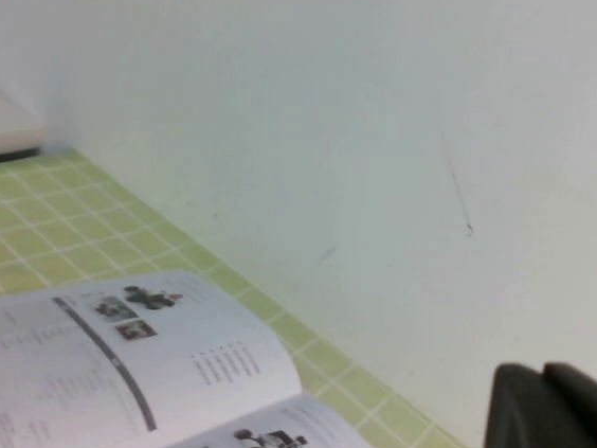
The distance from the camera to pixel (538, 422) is 3.7 in.
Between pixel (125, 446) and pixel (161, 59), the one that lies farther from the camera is pixel (161, 59).
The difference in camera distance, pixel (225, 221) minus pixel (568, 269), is 7.8 in.
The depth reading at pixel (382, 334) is 25.9 in.
